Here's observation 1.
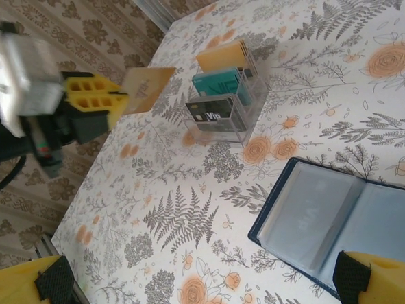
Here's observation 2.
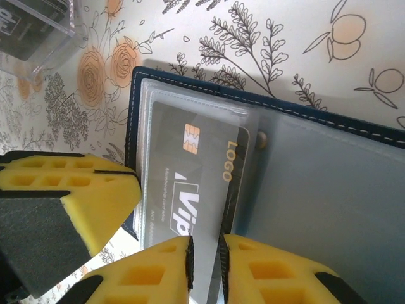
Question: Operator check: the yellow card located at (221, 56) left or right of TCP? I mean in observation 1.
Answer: For the yellow card located at (221, 56), it's right.

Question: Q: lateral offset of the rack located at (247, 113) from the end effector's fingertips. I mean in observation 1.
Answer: For the rack located at (247, 113): 2.5 inches right.

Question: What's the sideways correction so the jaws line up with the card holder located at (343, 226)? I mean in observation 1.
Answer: Maybe 4.8 inches right.

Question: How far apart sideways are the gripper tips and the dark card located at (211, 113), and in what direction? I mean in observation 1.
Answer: Looks like 0.7 inches right.

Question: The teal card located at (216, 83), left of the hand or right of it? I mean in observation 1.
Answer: Pretty sure it's right.

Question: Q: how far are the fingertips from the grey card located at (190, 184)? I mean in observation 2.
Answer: 1.0 inches from the fingertips.

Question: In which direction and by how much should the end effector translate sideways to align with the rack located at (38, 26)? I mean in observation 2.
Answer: 4.9 inches left or so.

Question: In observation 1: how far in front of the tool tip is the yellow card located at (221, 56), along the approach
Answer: The yellow card located at (221, 56): 13.2 inches.

